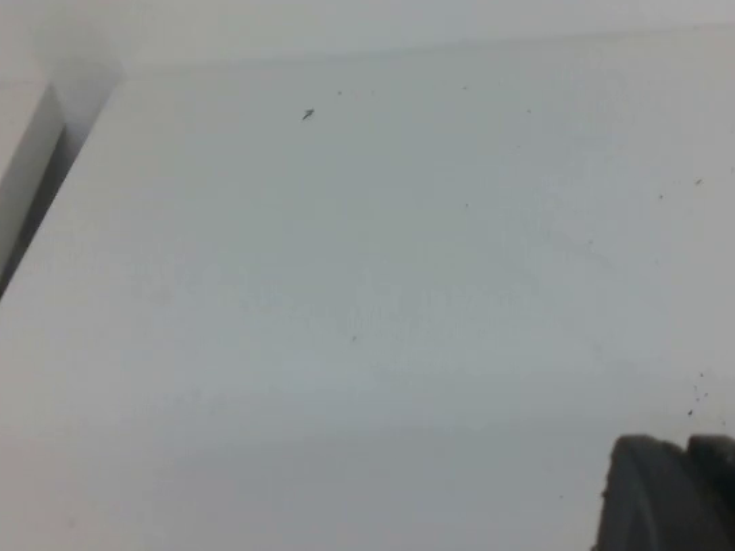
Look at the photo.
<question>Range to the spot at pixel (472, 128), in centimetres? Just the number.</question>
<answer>45.4</answer>
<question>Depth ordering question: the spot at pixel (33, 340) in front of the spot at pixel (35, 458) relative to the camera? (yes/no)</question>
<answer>No</answer>
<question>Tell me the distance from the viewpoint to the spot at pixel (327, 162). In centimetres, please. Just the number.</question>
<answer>45.0</answer>
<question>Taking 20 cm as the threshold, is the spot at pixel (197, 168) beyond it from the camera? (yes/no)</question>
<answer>Yes</answer>
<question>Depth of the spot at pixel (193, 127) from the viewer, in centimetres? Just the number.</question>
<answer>49.8</answer>
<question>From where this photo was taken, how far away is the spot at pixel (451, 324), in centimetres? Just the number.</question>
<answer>34.4</answer>
